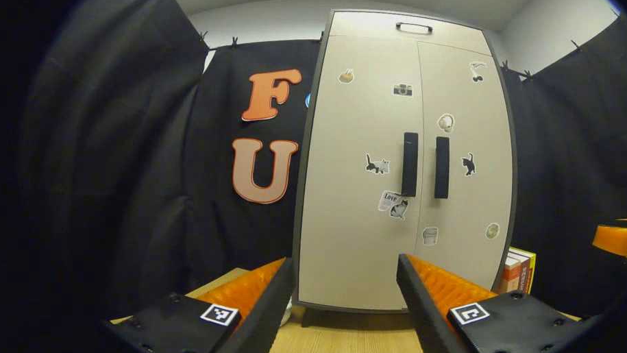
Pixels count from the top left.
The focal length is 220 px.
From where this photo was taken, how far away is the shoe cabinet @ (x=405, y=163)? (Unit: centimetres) 41.0 cm
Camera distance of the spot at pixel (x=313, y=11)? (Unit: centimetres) 125.1 cm
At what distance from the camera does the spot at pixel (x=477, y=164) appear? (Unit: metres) 0.403 m
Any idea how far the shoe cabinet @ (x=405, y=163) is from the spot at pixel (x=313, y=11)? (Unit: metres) 1.658 m
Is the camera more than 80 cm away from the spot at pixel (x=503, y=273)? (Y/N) N
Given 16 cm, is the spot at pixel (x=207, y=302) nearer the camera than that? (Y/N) Y
